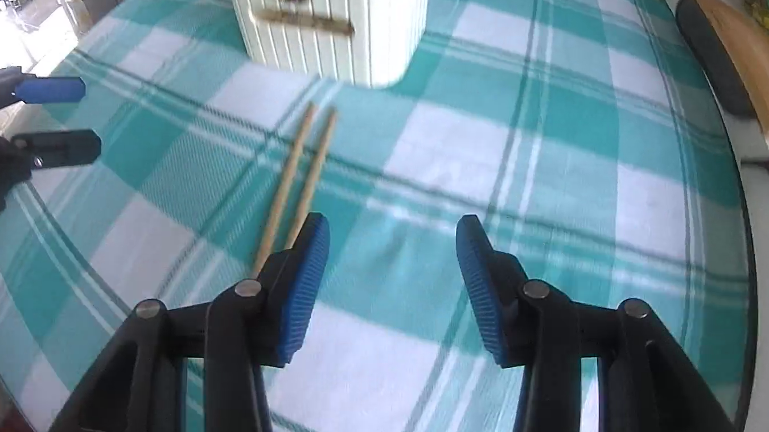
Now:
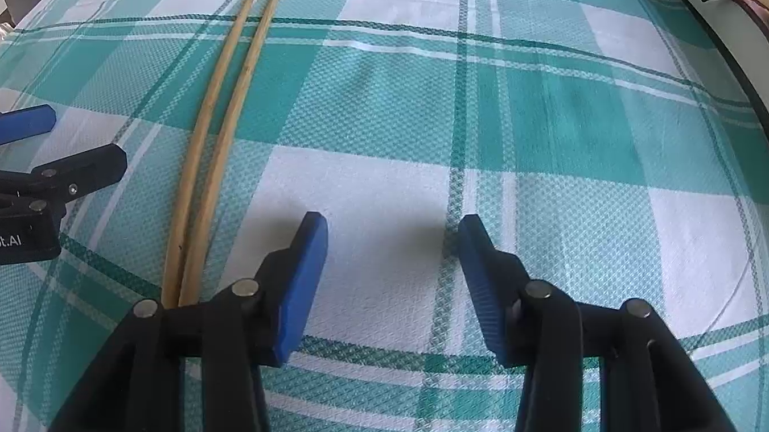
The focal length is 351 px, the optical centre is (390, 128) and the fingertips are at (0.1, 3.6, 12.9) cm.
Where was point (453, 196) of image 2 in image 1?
[435, 369]
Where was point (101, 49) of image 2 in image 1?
[164, 131]
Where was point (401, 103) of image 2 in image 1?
[419, 279]
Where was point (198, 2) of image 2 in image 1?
[259, 105]
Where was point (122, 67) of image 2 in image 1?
[186, 167]
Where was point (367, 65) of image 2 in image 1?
[399, 235]
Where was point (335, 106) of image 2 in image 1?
[367, 273]
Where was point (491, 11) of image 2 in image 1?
[526, 177]
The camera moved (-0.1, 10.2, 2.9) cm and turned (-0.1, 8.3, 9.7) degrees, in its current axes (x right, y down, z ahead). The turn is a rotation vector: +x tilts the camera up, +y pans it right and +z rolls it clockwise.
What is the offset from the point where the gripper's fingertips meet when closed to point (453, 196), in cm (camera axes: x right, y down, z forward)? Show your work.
Match in image 1: (435, 369)
Lens distortion: too large to triangulate
Estimated depth ≈ 13.5 cm
Right of the camera = (x - centre x) * depth / focal length = (453 - 390) * 13.5 / 351 = 2.4 cm
Down from the camera = (y - centre y) * depth / focal length = (196 - 128) * 13.5 / 351 = 2.6 cm
Offset = (right, down, depth) - fingertips = (2.4, 2.6, 13.5) - (0.1, 3.6, 12.9) = (2.3, -1.0, 0.6) cm
If I closed now, would that point be between the fingertips? maybe
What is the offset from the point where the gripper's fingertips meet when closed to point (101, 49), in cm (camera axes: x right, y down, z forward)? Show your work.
Match in image 1: (164, 131)
Lens distortion: too large to triangulate
Estimated depth ≈ 20.1 cm
Right of the camera ≈ -22.9 cm
Down from the camera ≈ -6.3 cm
Offset = (right, down, depth) - fingertips = (-22.9, -6.3, 20.1) - (0.1, 3.6, 12.9) = (-23.0, -9.9, 7.2) cm
If I closed now, would that point be between the fingertips? no
